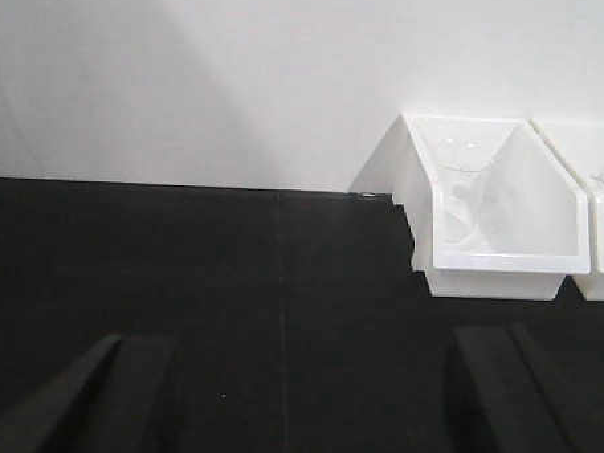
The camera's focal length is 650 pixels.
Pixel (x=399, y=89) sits 746 mm from the camera.
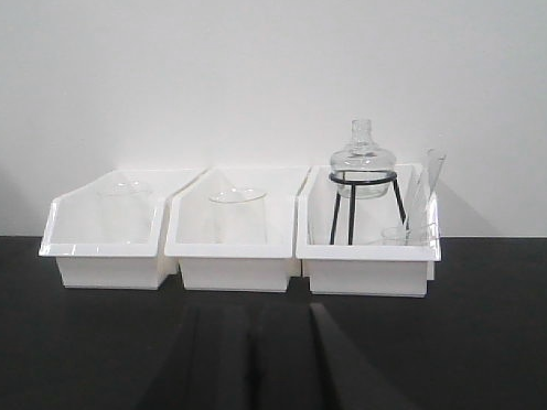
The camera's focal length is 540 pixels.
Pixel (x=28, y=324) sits 597 mm from the camera.
